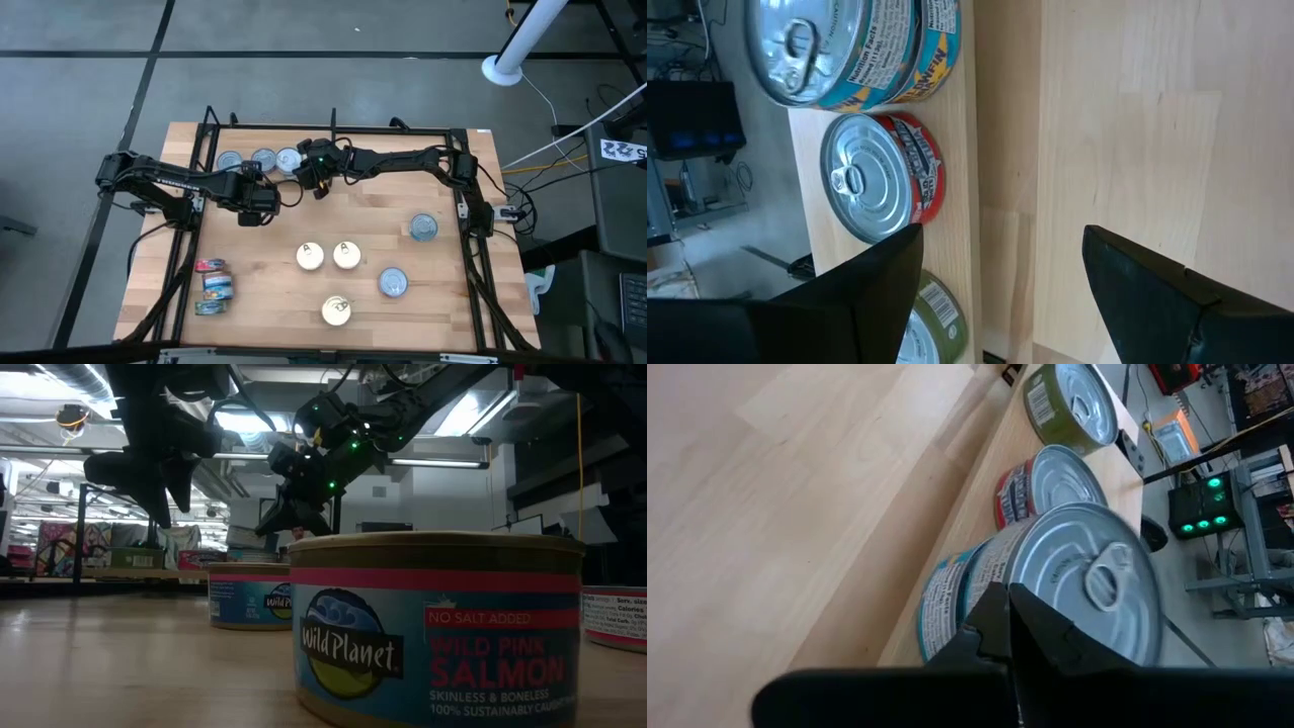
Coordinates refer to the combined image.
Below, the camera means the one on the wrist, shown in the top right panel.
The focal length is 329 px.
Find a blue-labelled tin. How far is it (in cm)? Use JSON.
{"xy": [854, 50], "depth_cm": 13.2}
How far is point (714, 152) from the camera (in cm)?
221.8
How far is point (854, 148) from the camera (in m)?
0.20
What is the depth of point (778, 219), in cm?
229.1
